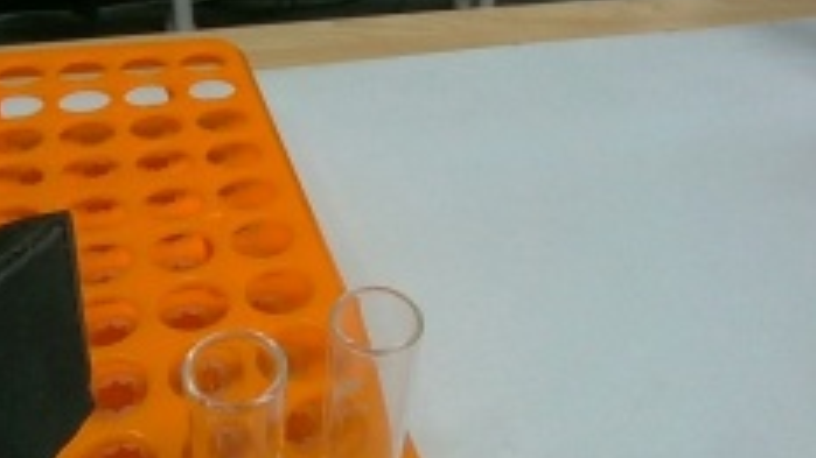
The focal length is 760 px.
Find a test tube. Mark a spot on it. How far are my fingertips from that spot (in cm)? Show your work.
Where the fingertips would meet: pixel (455, 259), depth ≈ 11.2 cm
Test tube: pixel (376, 316), depth ≈ 12.9 cm
Forward = object depth - fingertip depth = 12.9 - 11.2 = 1.7 cm
Right of the fingertips ≈ -1.2 cm
Down from the fingertips ≈ 1.1 cm
Distance = √(forward² + right² + down²) = √(1.7² + (-1.2)² + 1.1²) = 2.4 cm
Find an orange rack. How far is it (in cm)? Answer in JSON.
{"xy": [120, 134], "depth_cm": 25.4}
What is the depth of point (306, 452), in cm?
16.4
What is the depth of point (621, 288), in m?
0.287
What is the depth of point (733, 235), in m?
0.318
